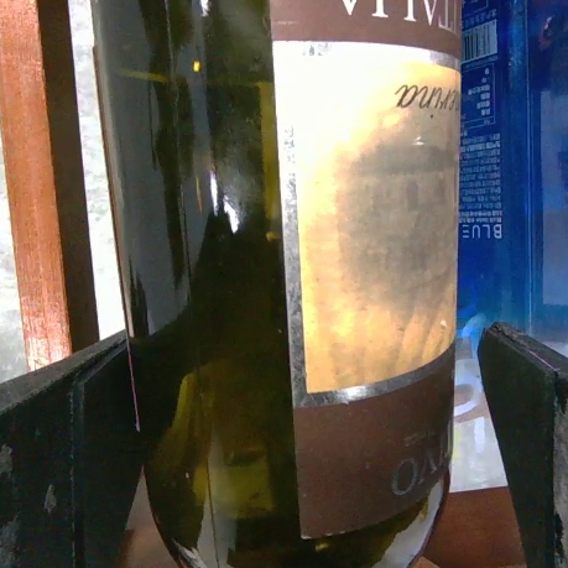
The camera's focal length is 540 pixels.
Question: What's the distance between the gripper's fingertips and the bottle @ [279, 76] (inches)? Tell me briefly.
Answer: The fingertips are 3.3 inches from the bottle @ [279, 76].

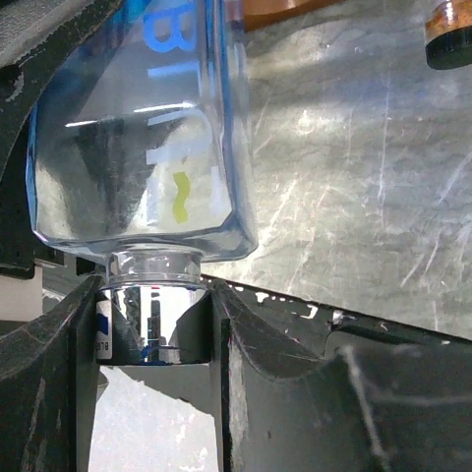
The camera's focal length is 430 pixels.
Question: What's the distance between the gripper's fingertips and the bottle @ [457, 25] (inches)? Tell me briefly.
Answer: The fingertips are 7.7 inches from the bottle @ [457, 25].

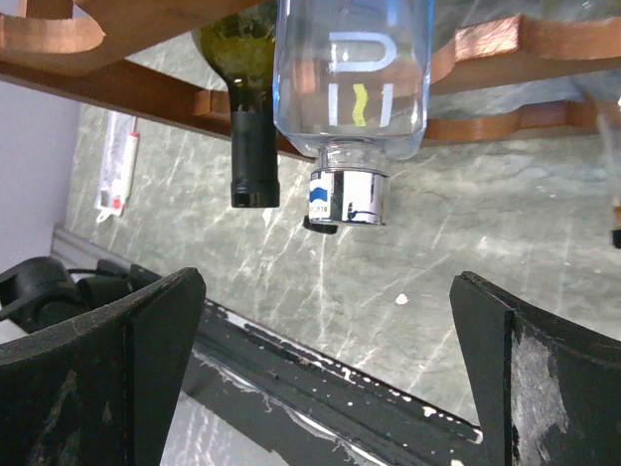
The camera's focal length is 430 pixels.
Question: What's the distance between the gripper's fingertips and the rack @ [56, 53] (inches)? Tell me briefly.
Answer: The fingertips are 6.4 inches from the rack.

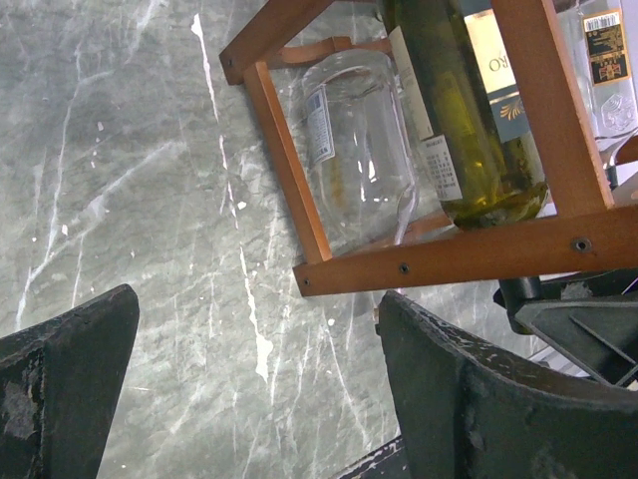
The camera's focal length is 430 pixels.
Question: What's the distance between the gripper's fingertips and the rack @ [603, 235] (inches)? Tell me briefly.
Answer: The fingertips are 6.9 inches from the rack.

